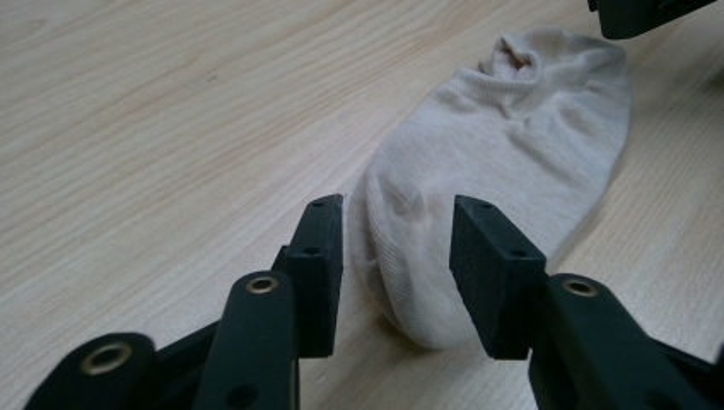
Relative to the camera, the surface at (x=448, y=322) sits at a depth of 11 centimeters.
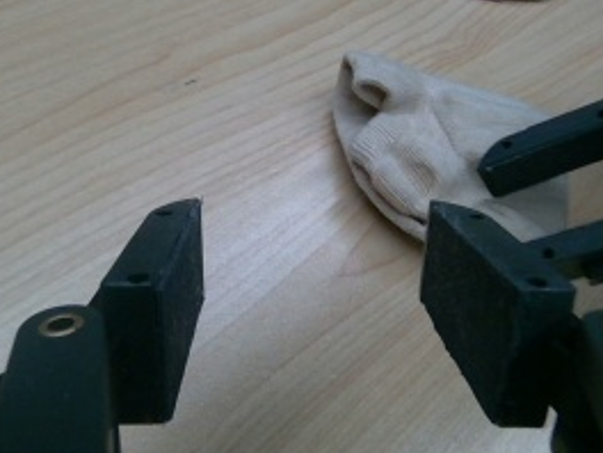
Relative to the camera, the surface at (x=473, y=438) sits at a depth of 14 centimeters.
